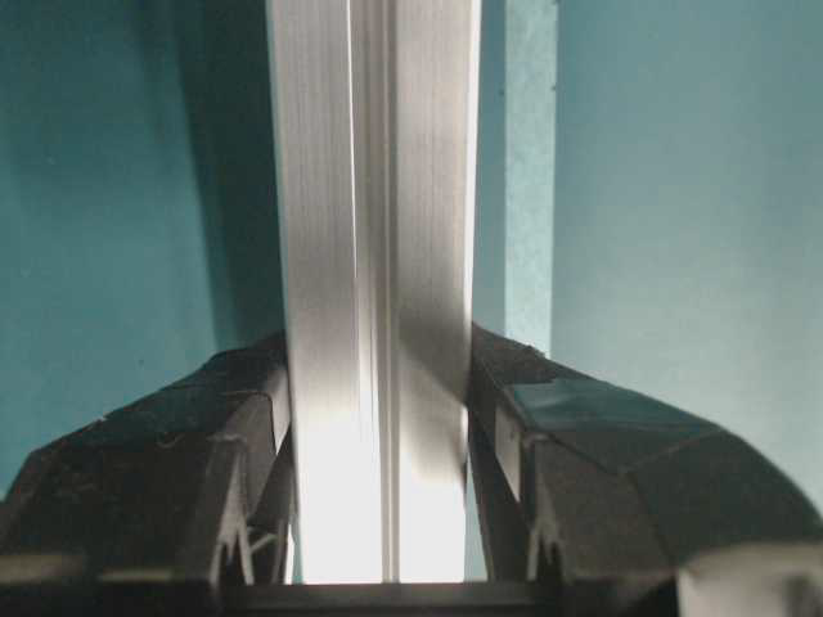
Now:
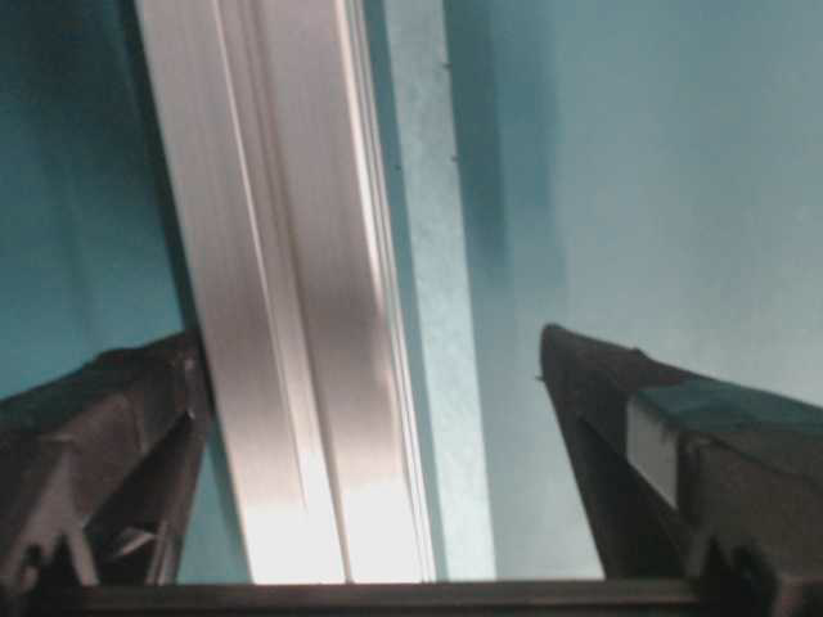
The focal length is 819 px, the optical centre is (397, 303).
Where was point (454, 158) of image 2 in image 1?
[553, 87]
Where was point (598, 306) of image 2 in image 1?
[670, 236]
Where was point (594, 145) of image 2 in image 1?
[684, 85]
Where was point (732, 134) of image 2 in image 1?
[809, 84]
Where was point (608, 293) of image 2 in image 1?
[681, 224]
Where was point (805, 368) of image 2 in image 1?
out of view
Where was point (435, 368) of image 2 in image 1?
[514, 283]
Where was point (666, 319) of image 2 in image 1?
[730, 252]
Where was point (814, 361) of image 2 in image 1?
out of view
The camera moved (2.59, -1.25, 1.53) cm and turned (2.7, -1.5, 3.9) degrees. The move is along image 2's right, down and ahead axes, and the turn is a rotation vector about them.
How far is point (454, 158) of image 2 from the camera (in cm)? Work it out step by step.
Same point in image 1: (553, 87)
Lens distortion: small
Without the rotation = (553, 87) rotated by (-2.7, 1.5, -3.9) degrees = (560, 116)
Shift in x = 560 − 454 = 106 px
Pixels from centre = 560 − 397 = 163 px
Depth = (focal length × move right − pixels from centre × move ahead) / shift = (819 × 2.59 − 163 × 1.53) / 106 = (2121.21 − 249.39) / 106 = 1871.82 / 106 = 17.7 cm
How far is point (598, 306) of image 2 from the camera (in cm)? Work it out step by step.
Same point in image 1: (670, 236)
Lens distortion: small
Without the rotation = (670, 236) rotated by (-2.7, 1.5, -3.9) degrees = (689, 255)
Shift in x = 689 − 598 = 91 px
Pixels from centre = 689 − 397 = 292 px
Depth = (focal length × move right − pixels from centre × move ahead) / shift = (819 × 2.59 − 292 × 1.53) / 91 = (2121.21 − 446.76) / 91 = 1674.45 / 91 = 18.4 cm
